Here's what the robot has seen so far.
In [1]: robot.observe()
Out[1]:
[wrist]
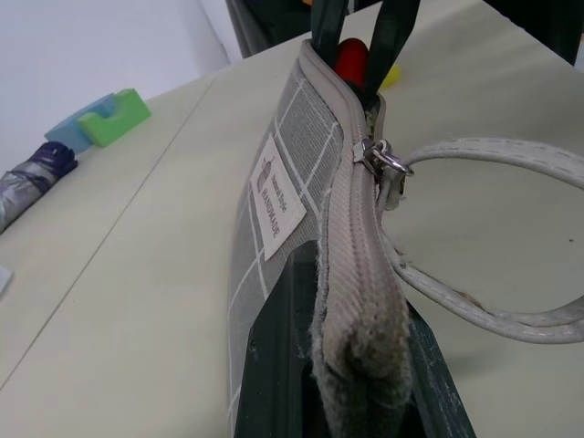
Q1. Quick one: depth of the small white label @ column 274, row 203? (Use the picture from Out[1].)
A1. 14.1 cm.

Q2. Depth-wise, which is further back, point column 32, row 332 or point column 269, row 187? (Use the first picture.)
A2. Point column 32, row 332.

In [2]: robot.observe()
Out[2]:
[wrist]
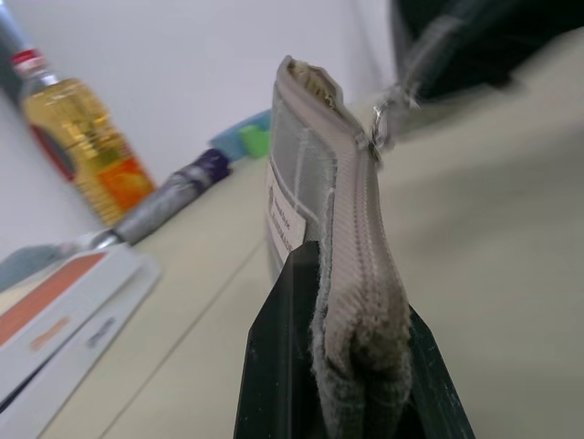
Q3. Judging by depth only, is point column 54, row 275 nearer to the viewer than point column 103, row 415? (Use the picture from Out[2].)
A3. Nope.

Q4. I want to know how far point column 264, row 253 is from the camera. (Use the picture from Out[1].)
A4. 13.4 cm.

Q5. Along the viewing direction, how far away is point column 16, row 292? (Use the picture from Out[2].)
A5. 41.6 cm.

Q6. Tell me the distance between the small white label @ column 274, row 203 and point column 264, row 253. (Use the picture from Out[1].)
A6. 2.0 cm.

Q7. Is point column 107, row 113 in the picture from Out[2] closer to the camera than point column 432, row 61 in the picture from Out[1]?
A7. Nope.

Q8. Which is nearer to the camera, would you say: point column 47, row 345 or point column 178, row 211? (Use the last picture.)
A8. Point column 47, row 345.

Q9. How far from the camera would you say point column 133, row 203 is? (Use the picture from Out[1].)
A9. 36.3 cm.

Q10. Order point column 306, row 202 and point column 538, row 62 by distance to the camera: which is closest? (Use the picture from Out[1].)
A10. Point column 306, row 202.

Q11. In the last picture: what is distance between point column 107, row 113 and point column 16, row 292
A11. 28.7 cm.

